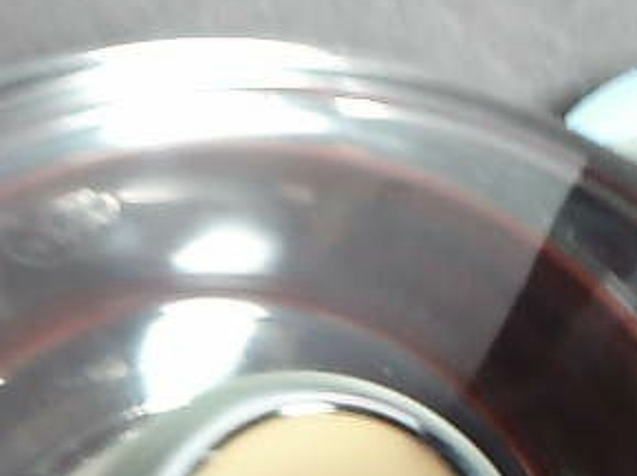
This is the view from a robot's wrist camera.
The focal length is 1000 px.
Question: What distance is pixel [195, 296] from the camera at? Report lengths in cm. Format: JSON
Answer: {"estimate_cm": 24.6}

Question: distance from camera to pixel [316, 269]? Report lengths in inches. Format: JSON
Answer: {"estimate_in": 9.8}

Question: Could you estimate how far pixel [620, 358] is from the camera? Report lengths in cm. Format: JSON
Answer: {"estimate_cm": 22.4}

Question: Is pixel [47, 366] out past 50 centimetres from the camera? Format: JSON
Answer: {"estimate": false}

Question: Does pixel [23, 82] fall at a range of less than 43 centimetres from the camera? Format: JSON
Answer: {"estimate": true}

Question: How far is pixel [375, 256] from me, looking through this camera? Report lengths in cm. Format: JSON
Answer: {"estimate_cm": 24.6}

